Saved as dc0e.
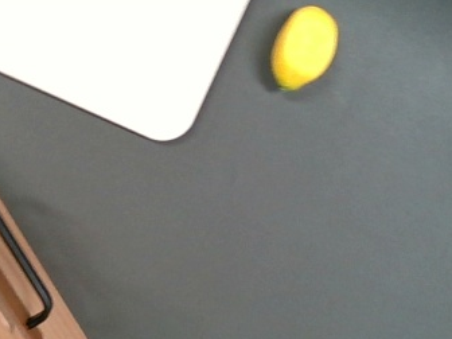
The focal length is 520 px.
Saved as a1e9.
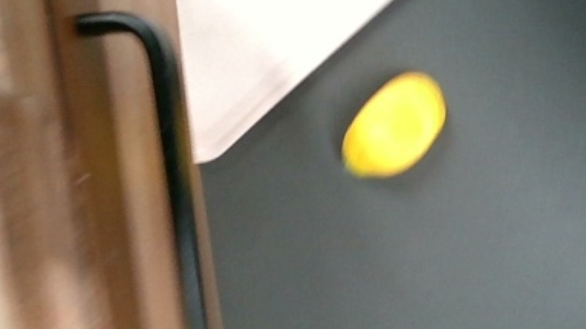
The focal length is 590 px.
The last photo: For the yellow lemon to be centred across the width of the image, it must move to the left.
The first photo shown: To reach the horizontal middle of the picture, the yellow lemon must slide left.
